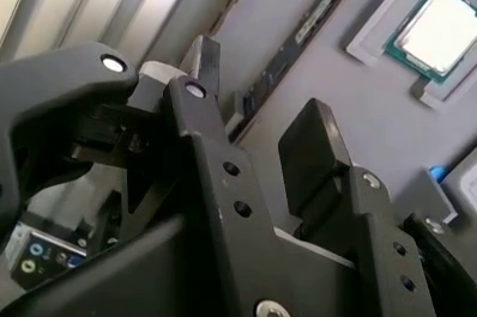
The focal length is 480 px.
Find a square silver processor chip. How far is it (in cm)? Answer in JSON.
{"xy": [446, 26], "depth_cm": 21.4}
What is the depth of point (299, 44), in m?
0.21
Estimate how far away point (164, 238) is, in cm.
7.6
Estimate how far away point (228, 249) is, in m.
0.07
